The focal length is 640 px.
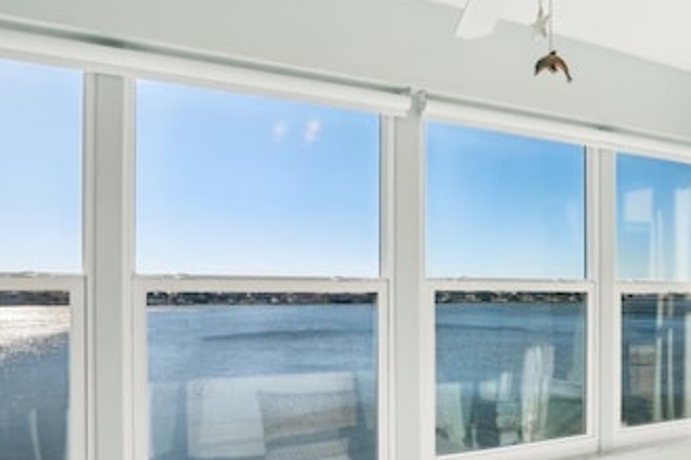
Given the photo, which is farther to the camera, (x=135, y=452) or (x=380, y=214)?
(x=380, y=214)

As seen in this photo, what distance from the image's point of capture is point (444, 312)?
2.71 metres

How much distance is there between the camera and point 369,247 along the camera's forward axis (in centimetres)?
263

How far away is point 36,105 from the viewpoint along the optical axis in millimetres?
2296

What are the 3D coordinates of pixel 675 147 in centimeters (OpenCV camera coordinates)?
(173, -44, 317)

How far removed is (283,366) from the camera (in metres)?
2.49

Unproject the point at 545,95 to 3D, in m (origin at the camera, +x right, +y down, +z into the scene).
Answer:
(0.91, -0.61, 2.85)

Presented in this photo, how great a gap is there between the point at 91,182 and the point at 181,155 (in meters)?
0.30

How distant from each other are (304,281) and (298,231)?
0.19 meters

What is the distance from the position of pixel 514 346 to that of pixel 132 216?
1.66 m

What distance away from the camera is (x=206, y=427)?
92.8 inches

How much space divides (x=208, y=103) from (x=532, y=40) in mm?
1418

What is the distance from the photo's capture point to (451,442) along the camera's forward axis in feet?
8.68

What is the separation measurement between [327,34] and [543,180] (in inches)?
46.8

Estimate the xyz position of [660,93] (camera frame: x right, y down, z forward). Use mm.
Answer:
(1613, -708, 3135)

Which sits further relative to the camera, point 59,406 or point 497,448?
point 497,448

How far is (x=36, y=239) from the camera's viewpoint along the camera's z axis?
7.38ft

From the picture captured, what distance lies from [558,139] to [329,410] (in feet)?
5.22

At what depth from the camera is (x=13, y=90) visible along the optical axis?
2.28m

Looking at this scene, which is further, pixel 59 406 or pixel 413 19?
pixel 413 19

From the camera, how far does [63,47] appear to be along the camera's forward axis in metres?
2.22
